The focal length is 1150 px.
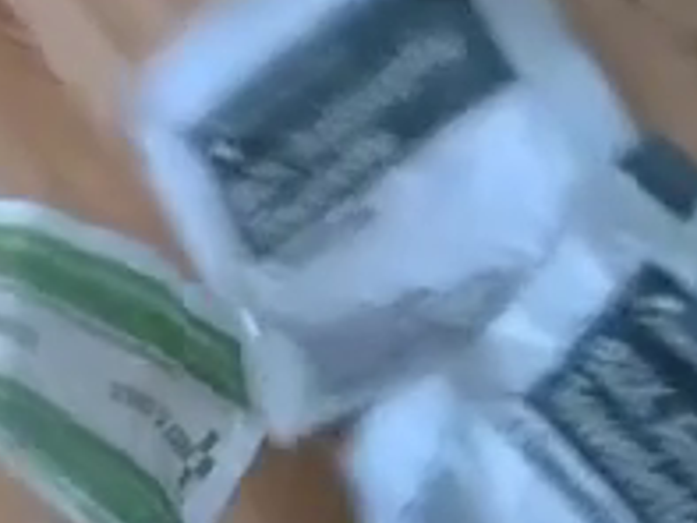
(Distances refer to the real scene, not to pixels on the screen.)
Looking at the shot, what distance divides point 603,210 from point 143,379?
0.057 meters

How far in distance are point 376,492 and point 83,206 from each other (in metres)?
0.057

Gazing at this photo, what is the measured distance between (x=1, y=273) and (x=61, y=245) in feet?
0.036

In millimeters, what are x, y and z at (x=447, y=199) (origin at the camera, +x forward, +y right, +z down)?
(126, 10, -6)

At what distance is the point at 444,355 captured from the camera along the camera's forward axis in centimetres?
12.4

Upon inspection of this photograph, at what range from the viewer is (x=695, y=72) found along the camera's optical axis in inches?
4.75

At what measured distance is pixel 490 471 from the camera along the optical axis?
120mm

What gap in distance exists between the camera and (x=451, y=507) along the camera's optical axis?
0.121 m

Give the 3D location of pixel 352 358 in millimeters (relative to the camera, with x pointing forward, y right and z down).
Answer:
(128, 0, 11)

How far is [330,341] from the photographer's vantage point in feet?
0.425

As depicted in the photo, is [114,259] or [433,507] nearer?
[433,507]

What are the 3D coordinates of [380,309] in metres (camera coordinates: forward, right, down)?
(0.127, 0.003, 0.005)

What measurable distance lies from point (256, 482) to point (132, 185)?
0.042 meters

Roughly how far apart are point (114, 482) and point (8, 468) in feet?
0.068

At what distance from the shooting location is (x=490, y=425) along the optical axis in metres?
0.120

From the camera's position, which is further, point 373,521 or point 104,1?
point 104,1

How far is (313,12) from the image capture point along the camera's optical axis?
13.6 cm

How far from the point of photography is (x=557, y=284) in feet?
0.393

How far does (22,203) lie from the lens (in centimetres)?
15.6

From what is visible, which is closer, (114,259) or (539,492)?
(539,492)
